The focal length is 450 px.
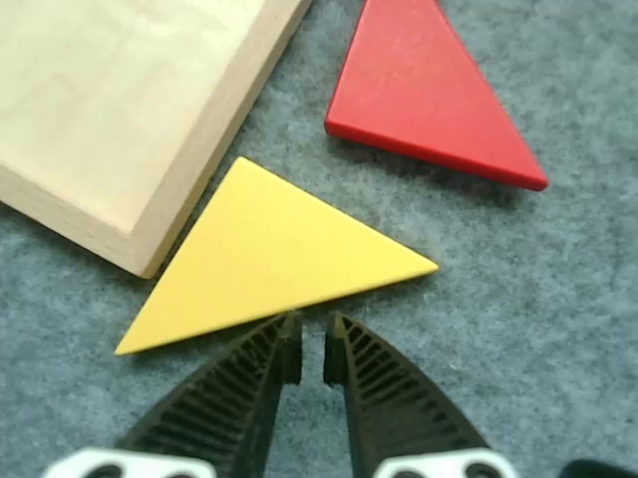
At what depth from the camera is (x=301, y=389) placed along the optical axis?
0.430 ft

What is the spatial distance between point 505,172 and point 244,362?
0.288 ft

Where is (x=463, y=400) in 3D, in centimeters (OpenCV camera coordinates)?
(3.8, 4.7, 13.0)

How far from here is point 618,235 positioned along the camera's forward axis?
135mm

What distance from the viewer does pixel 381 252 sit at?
0.128 meters

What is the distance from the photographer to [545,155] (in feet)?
0.456

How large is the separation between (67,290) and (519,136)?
0.468 ft

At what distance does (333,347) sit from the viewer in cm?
11.1

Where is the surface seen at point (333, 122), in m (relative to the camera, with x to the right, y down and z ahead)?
(0.001, -0.035, 0.133)

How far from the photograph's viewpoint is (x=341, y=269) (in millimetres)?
128

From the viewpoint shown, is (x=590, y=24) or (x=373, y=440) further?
(x=590, y=24)

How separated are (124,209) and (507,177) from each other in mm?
115

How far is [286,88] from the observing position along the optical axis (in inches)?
5.74

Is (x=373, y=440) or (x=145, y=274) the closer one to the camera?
(x=373, y=440)

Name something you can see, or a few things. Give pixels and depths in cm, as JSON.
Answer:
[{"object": "red triangle", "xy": [424, 90], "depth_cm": 13.3}, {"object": "yellow triangle", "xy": [270, 259], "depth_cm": 12.9}]

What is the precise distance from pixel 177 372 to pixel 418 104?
10.7 centimetres

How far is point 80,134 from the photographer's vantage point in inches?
5.64
